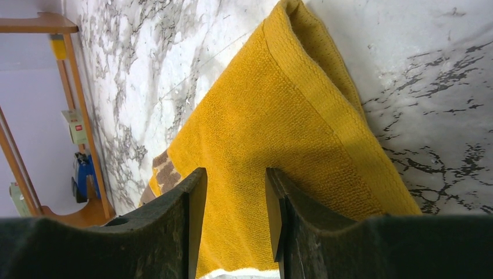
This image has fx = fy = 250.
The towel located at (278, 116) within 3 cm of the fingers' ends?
No.
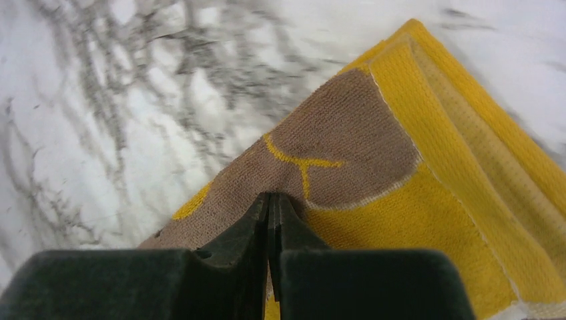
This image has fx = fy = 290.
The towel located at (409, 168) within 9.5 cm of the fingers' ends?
Yes.
